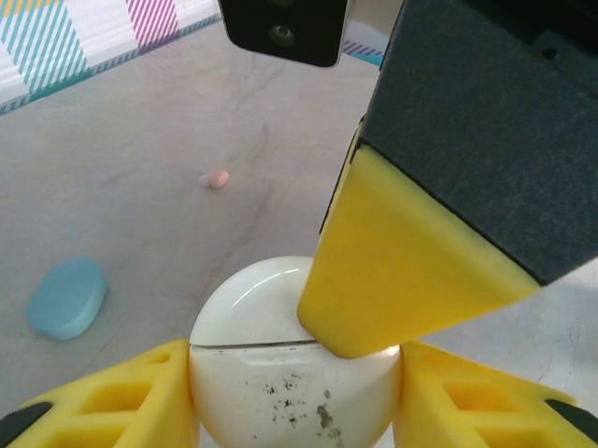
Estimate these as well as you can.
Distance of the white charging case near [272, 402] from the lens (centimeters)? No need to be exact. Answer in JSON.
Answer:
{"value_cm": 7}
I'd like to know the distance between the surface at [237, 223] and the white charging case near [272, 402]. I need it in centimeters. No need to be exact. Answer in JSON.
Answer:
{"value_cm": 28}
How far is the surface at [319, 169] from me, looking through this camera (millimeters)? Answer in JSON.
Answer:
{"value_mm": 401}
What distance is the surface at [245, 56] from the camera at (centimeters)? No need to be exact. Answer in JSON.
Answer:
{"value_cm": 56}
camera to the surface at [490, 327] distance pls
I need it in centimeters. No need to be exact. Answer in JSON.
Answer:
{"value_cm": 29}
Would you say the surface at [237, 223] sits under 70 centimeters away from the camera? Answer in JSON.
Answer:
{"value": true}
